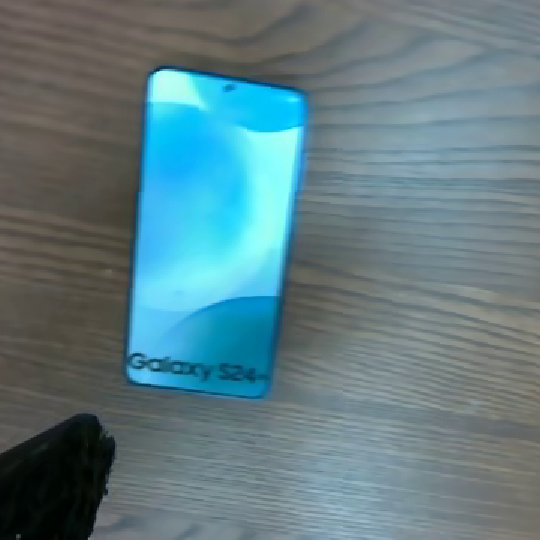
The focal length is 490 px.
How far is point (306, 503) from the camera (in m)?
0.284
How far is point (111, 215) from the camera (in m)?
0.244
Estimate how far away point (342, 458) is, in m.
0.280
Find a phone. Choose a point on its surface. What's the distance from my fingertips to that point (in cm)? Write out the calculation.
Where the fingertips would meet: pixel (339, 443), depth ≈ 9.5 cm
Phone: pixel (216, 233), depth ≈ 23.8 cm
Forward = object depth - fingertip depth = 23.8 - 9.5 = 14.3 cm
Right of the fingertips ≈ -6.1 cm
Down from the fingertips ≈ -5.2 cm
Distance = √(forward² + right² + down²) = √(14.3² + (-6.1)² + (-5.2)²) = 16.4 cm
